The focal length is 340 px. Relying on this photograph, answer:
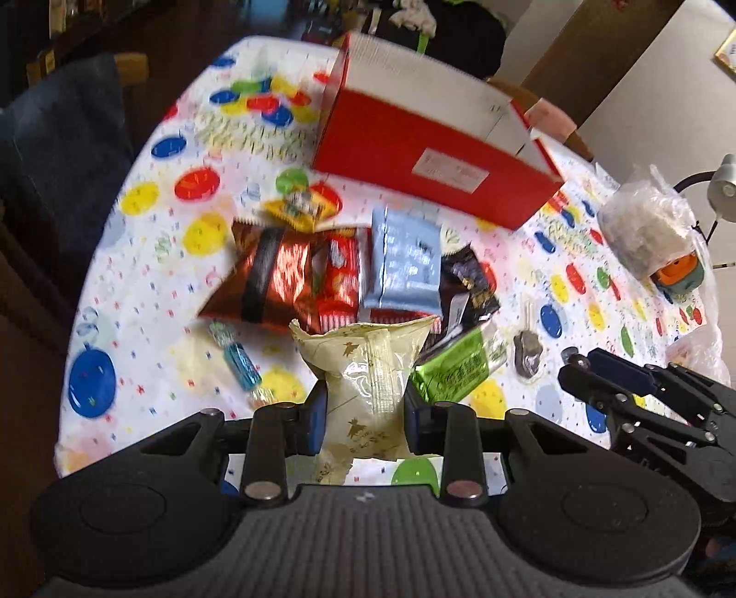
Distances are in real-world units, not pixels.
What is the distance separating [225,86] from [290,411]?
0.472 metres

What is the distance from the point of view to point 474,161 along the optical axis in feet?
1.073

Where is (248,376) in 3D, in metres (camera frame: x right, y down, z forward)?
(-0.079, 0.048, 0.223)

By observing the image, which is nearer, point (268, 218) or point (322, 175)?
point (268, 218)

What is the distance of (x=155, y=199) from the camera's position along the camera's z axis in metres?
0.268

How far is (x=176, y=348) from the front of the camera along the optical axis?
8.67 inches

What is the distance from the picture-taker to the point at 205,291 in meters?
0.248

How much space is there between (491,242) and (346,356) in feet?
1.058

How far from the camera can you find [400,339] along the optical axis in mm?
151

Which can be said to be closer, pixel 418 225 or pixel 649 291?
pixel 418 225

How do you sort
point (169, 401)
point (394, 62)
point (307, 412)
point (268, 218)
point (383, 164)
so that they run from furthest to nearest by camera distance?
point (394, 62), point (383, 164), point (268, 218), point (169, 401), point (307, 412)

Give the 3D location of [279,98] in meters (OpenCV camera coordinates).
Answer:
(-0.116, -0.285, 0.399)

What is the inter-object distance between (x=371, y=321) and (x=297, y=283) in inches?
2.54

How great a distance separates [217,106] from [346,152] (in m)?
0.197

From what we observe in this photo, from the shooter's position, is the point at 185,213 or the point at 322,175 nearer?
the point at 185,213

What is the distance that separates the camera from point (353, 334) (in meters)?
0.148

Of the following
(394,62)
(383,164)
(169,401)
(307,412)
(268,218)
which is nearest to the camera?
(307,412)

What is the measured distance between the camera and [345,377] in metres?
0.138

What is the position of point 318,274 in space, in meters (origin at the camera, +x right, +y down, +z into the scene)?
(-0.035, -0.024, 0.259)

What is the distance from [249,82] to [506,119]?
1.304 ft

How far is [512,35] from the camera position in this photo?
5.075ft

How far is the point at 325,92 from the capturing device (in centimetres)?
41.4

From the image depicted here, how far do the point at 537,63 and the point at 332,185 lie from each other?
2405 millimetres
